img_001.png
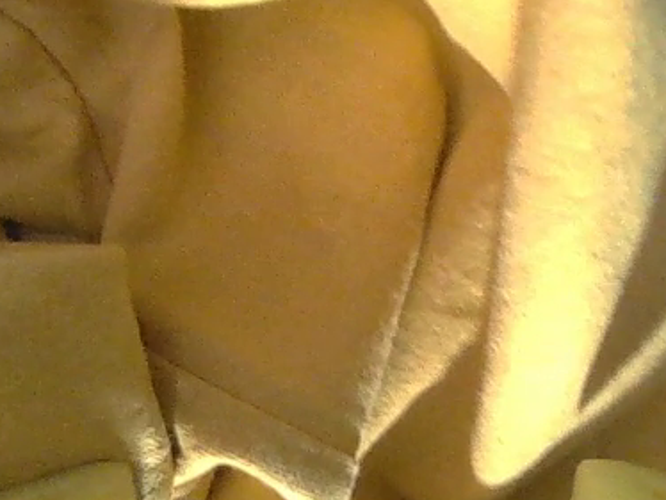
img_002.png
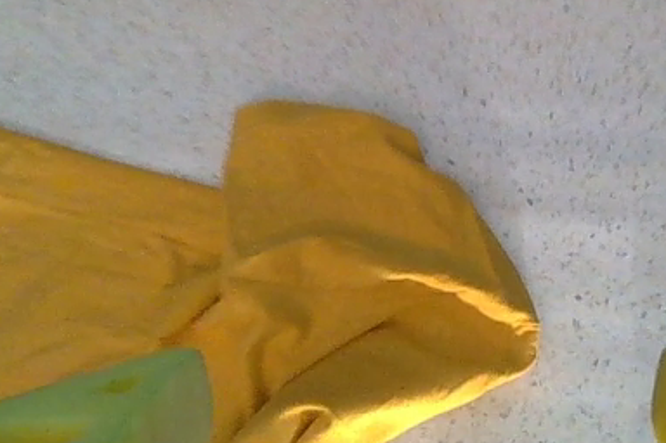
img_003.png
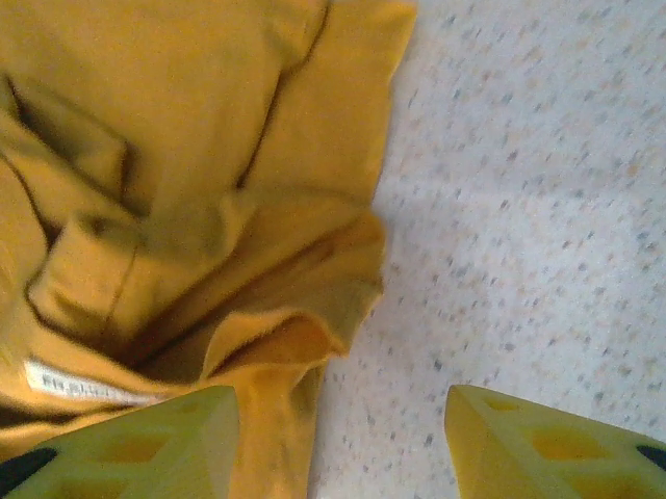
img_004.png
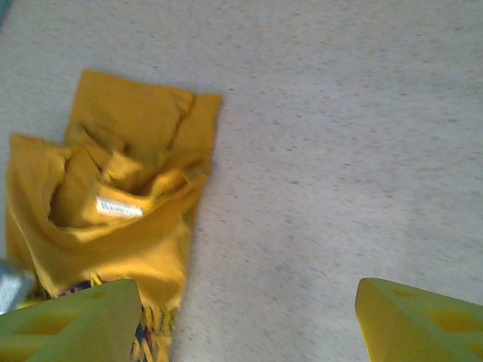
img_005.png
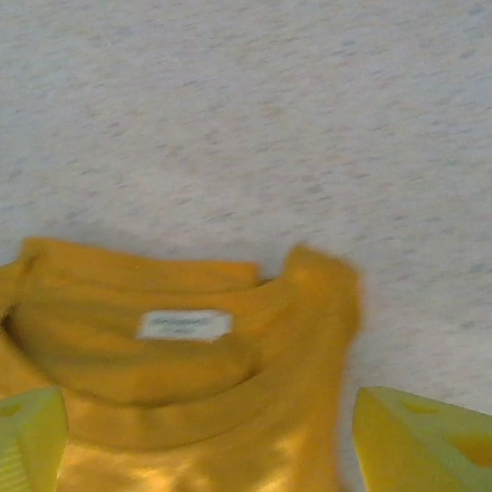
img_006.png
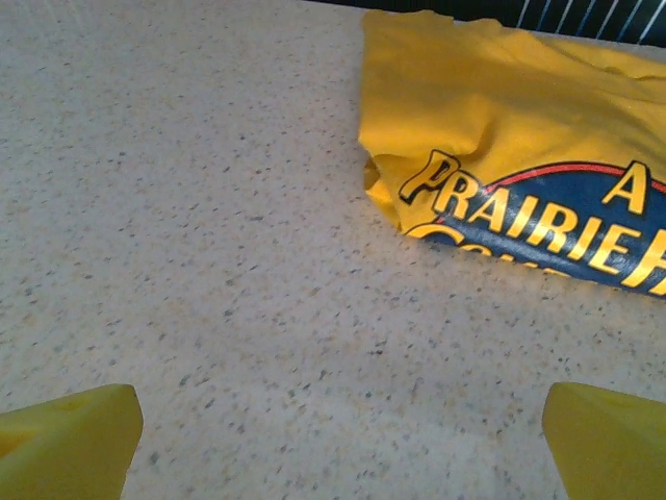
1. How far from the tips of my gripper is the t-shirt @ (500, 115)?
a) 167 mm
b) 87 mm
a
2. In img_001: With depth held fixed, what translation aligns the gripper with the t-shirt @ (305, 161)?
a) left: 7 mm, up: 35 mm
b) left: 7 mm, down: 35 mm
a
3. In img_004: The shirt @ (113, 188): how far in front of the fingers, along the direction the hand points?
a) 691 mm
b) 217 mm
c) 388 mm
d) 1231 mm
b
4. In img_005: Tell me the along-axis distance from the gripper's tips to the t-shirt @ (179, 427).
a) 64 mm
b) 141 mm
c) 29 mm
a
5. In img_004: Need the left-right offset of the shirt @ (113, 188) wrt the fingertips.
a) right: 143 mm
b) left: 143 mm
b
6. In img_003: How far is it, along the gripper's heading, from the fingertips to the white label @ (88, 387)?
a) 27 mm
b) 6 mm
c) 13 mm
a
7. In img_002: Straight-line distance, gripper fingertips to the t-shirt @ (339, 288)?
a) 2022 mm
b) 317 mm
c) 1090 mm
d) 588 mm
b
